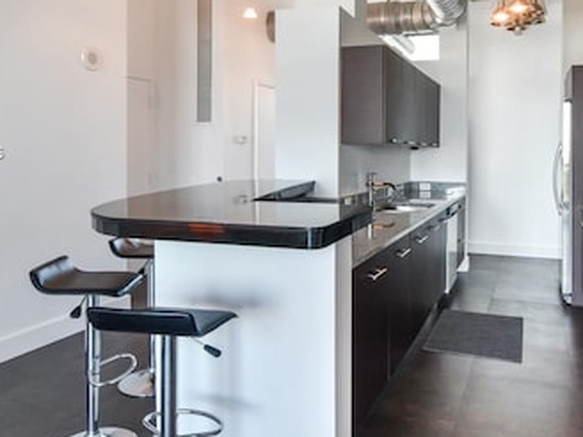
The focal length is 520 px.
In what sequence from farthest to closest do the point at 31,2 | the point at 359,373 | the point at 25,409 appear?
1. the point at 31,2
2. the point at 25,409
3. the point at 359,373

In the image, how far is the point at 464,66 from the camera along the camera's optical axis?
6.02 m

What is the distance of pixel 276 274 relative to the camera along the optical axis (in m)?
2.11

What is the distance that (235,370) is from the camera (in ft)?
7.37

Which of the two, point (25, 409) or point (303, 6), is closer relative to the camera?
point (25, 409)

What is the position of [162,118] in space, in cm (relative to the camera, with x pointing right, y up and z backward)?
(-158, 128, -654)

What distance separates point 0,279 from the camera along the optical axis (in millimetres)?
3776

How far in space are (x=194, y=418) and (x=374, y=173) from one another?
9.69 feet

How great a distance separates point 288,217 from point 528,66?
542 cm

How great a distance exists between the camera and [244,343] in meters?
2.21

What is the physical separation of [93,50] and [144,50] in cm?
215

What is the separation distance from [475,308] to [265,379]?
116 inches

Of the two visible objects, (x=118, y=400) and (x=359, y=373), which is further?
(x=118, y=400)

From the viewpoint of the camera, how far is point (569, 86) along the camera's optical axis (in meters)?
4.37

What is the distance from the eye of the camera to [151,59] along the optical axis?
6384mm

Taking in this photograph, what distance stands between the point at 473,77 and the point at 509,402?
4.65m

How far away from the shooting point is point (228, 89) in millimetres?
6320

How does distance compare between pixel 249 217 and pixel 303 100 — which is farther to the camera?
pixel 303 100

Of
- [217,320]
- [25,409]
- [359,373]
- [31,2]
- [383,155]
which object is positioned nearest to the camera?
[217,320]

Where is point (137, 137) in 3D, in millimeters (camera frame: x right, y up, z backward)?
(-1789, 982, -6244)

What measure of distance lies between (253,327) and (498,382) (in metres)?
1.83

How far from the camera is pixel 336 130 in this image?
3.80 meters

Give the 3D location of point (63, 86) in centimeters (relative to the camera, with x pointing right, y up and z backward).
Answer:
(-172, 102, -403)
